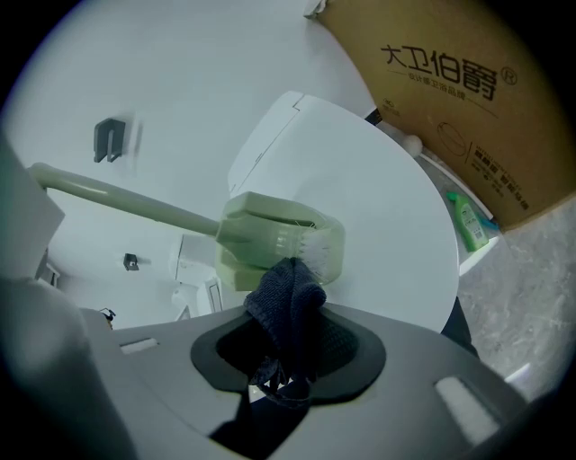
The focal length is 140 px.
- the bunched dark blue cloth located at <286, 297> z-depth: 88 mm.
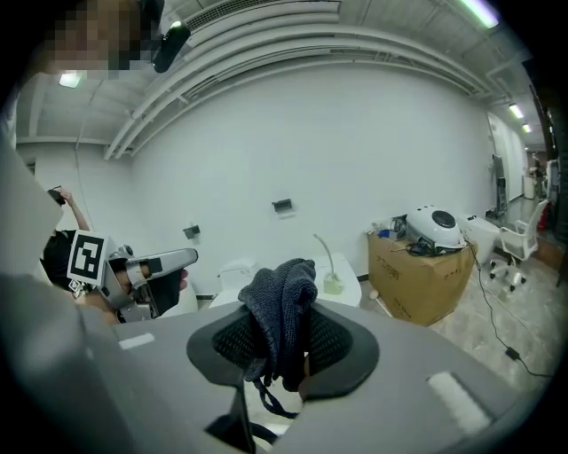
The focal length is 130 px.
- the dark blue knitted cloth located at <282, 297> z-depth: 87 mm.
